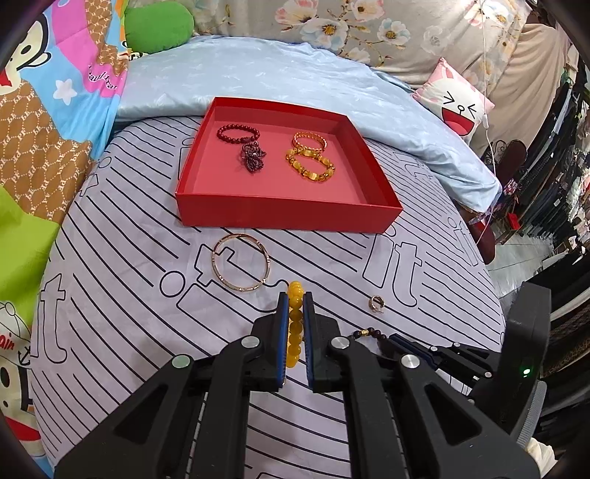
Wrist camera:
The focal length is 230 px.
(1) camera to the point at (332, 231) distance pls
[inches] Just the number.
Solution: 10.3
(2) camera to the point at (285, 433) distance pls
[inches] Just the number.
Solution: 5.3
(3) camera to the point at (246, 78) distance pls
[inches] Just the number.
Solution: 16.3
(4) camera to the point at (241, 373) distance pls
[inches] Just the number.
Solution: 2.5
